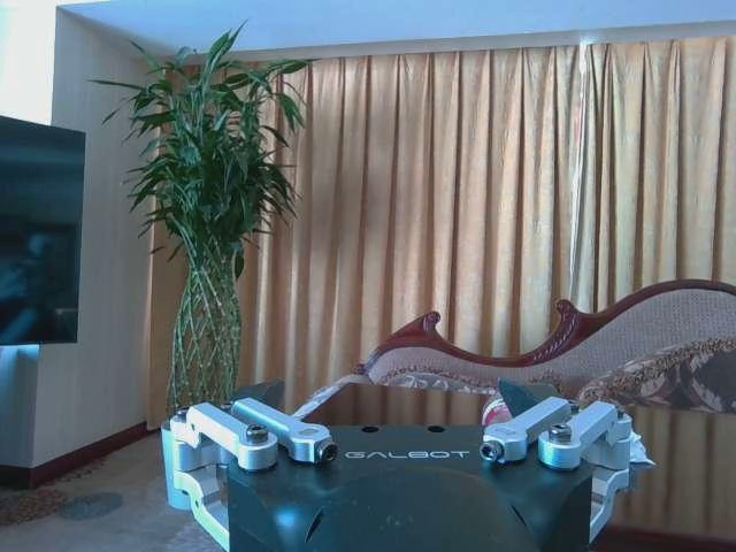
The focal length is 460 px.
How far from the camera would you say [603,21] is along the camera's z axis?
215.6 centimetres

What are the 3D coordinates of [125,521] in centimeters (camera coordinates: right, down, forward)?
(-99.2, 97.3, 181.9)

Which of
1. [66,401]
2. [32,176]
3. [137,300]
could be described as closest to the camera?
[32,176]

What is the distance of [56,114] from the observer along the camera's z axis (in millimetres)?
2118

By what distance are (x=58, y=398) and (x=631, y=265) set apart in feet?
9.761

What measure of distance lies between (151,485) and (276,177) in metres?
1.582

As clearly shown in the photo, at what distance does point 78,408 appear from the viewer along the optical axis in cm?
229.9

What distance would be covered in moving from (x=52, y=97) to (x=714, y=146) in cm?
325.9

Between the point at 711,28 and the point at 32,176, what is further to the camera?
the point at 711,28

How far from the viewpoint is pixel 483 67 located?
8.173ft

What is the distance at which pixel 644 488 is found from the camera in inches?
17.92

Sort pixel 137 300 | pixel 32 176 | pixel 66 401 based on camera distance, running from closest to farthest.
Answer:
pixel 32 176
pixel 66 401
pixel 137 300

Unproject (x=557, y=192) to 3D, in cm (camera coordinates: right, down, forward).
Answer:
(99.9, -47.8, 241.5)

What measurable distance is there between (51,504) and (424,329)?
178.6 centimetres

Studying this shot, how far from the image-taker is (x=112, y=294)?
2.503 metres

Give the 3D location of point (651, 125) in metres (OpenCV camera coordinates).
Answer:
(1.476, -0.820, 2.358)

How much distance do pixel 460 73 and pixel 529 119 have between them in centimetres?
46.4

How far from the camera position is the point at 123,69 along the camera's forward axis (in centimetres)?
250.2

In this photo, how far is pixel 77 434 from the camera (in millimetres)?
2294

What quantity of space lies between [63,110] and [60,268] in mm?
812

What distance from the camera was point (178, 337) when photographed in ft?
6.465

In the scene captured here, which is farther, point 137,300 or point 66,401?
point 137,300

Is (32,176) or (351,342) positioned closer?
(32,176)
